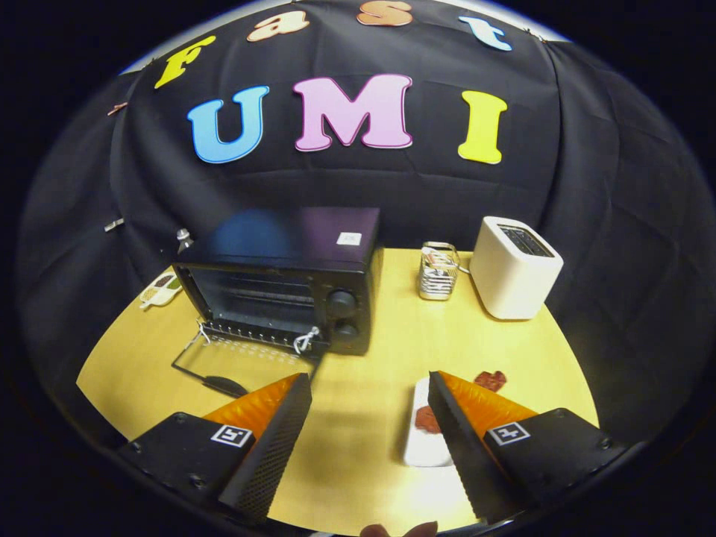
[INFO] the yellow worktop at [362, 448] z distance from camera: 226 millimeters.
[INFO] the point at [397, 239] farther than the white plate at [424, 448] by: 598 millimeters.
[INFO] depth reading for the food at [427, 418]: 223 millimeters.
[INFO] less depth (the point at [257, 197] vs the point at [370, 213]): The point at [370, 213].
